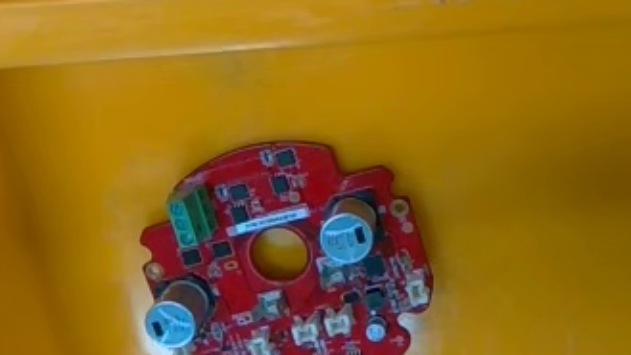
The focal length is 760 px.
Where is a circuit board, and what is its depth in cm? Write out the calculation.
Location: (327, 329)
Opposite edges: (203, 300), (416, 229)
Size in the image = sqrt((416 - 203)**2 + (300 - 229)**2) = 225 px
Physical size ~ 7.4 cm
Distance = focal length * physical size / size in the image = 760 * 7.4 / 225 = 25.0 cm
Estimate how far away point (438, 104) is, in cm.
23.5
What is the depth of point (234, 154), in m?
0.24
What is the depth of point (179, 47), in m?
0.16
